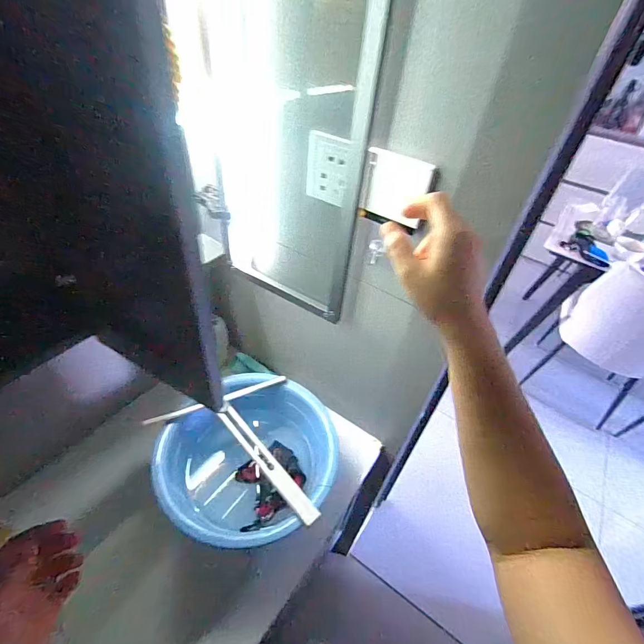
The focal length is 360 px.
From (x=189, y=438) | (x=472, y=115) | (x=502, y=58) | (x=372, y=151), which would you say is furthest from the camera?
(x=189, y=438)

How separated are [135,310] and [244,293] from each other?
0.253m

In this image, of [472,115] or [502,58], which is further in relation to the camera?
[472,115]

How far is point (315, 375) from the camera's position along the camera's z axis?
834 mm

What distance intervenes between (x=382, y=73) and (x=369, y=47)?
0.105 ft

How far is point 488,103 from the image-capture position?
1.174 ft

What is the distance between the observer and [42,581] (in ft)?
1.058

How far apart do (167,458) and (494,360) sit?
0.589 meters

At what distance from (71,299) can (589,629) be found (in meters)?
0.649

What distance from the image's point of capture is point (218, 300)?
81.6 cm

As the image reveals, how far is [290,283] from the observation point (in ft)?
2.104

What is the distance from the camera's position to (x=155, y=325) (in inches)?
24.54

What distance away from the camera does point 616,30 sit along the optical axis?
427mm

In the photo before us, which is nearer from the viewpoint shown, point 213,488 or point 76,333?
point 76,333

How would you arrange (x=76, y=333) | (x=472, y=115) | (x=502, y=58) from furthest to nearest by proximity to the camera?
1. (x=76, y=333)
2. (x=472, y=115)
3. (x=502, y=58)

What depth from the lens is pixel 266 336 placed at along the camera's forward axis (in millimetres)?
845

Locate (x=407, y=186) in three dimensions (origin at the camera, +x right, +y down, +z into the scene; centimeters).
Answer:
(10.5, -16.7, 44.0)

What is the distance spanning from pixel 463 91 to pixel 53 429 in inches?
35.34

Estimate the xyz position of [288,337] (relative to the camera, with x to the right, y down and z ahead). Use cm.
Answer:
(-7.7, 3.7, 82.6)

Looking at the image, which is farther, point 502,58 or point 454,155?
point 454,155

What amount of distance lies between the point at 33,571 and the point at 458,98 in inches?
24.08

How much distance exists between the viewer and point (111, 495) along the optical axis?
76.2 cm

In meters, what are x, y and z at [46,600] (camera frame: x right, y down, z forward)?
(-0.249, 0.252, 0.323)
